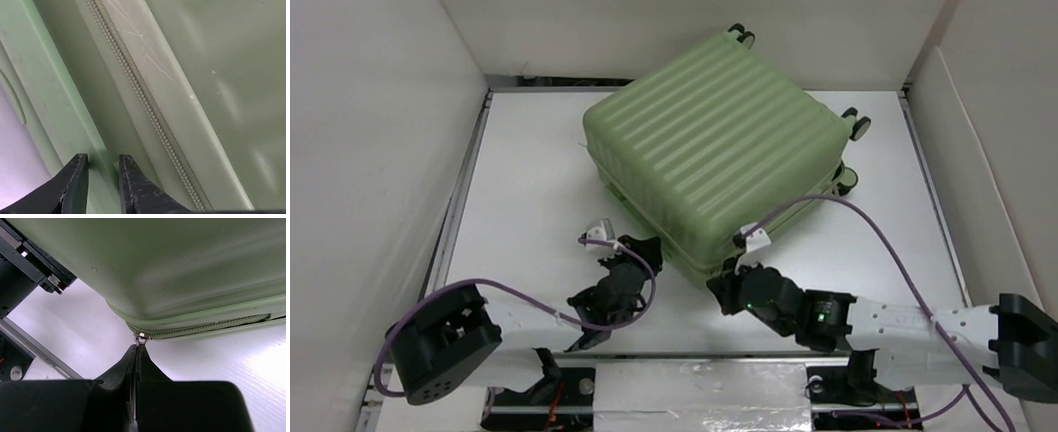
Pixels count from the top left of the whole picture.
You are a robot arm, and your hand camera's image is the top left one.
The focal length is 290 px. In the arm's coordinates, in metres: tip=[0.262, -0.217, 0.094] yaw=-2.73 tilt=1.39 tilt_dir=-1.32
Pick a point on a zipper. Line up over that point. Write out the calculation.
Zipper: pixel (127, 70)
Going straight down, the gripper lands at: (25, 188)
Gap right in the image ≈ -0.001 m
Gap up in the image ≈ 0.043 m
Image right, in the arm's axes = (cos(yaw), sin(yaw)) = (cos(-2.73), sin(-2.73)) = (-0.916, -0.400)
Image up, in the arm's axes = (-sin(yaw), cos(yaw)) = (0.400, -0.916)
Move = gap right × image right + gap up × image up = -0.001 × (-0.916, -0.400) + 0.043 × (0.400, -0.916) = (0.018, -0.039) m
Goal = tip + move = (0.262, -0.217) + (0.018, -0.039) = (0.280, -0.256) m
Length of the move = √(0.018² + (-0.039)²) = 0.043 m
Lined up before the move (within 0.02 m)? 0.043 ≥ 0.02, so no
